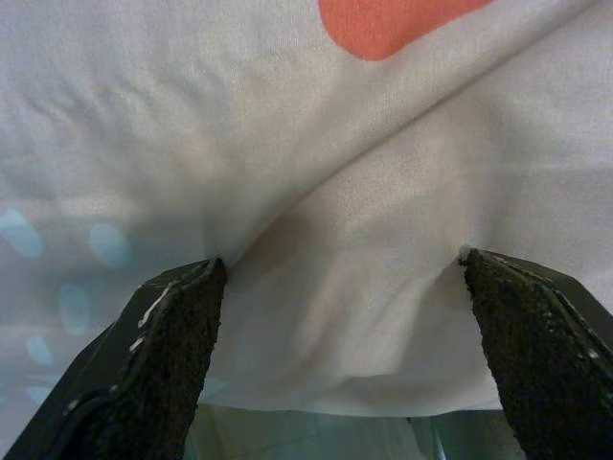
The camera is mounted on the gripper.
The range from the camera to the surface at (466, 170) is 9.4 centimetres.
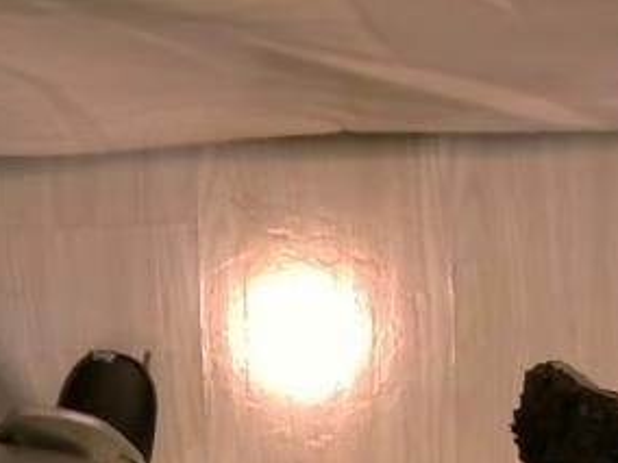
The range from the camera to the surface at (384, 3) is 30.3 centimetres.
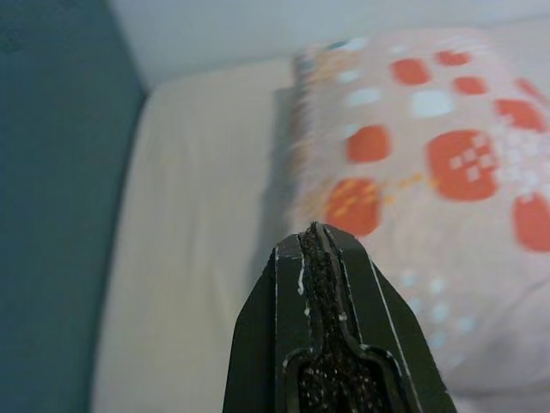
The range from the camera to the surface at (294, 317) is 6.6 centimetres.
